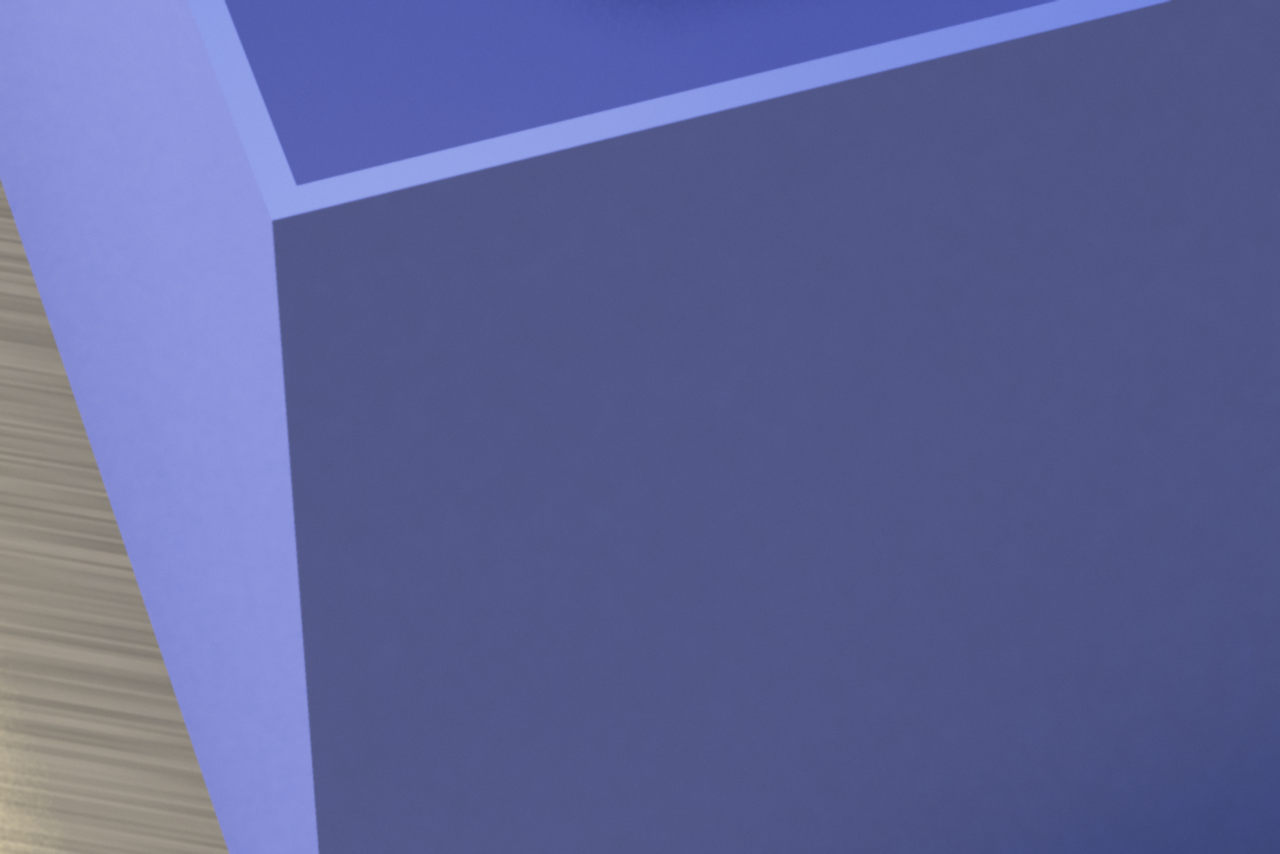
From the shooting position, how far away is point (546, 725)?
627 millimetres

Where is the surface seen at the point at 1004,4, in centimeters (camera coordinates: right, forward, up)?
(6.5, 85.0, 7.6)

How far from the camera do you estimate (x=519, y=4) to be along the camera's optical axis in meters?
0.849

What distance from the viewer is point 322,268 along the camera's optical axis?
540mm

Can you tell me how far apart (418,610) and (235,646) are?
7.3cm

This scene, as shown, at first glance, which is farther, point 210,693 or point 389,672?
point 210,693

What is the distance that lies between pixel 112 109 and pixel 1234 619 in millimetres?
171

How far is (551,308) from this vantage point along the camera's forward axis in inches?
22.02

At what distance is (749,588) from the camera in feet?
2.026

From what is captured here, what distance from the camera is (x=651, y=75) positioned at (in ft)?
2.751

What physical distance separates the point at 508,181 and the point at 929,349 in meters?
0.075

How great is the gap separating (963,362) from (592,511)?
5.0cm

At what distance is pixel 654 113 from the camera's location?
54.1cm

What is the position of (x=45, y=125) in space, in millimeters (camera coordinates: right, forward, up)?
(-92, 734, 47)

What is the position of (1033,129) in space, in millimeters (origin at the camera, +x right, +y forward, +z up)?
(47, 563, 35)

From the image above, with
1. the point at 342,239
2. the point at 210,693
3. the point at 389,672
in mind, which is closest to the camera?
the point at 342,239

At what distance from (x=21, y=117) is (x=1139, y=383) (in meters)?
0.230

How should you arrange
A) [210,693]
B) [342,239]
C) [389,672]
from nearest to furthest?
[342,239] < [389,672] < [210,693]

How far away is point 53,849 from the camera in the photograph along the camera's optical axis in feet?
2.427

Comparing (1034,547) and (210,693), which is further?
(210,693)

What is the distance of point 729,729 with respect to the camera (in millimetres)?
642

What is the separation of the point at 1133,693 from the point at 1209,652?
1.2cm
